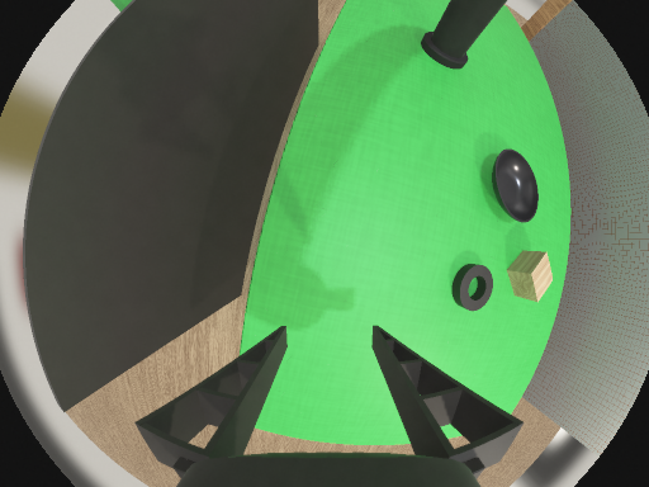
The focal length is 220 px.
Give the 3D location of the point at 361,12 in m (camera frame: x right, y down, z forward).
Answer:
(0.072, -0.444, 0.239)

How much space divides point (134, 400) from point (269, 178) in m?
2.000

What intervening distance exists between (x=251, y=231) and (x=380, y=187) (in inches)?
29.33

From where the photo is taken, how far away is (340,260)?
24.2cm

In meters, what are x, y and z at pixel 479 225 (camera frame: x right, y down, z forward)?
(0.213, -0.025, 0.243)

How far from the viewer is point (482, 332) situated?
0.245 metres

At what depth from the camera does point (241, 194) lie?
0.683 metres

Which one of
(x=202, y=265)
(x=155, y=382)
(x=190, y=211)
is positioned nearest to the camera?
(x=190, y=211)

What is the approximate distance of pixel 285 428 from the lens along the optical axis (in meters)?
0.243

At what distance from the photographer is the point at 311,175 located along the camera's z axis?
241mm

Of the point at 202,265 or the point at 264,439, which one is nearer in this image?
the point at 202,265

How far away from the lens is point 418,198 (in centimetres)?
24.2

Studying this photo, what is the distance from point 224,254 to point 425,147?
0.644 meters

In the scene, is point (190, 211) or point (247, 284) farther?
point (247, 284)

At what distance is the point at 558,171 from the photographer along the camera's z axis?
0.804 ft

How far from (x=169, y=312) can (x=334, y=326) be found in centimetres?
40.0

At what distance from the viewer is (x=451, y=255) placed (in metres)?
0.243
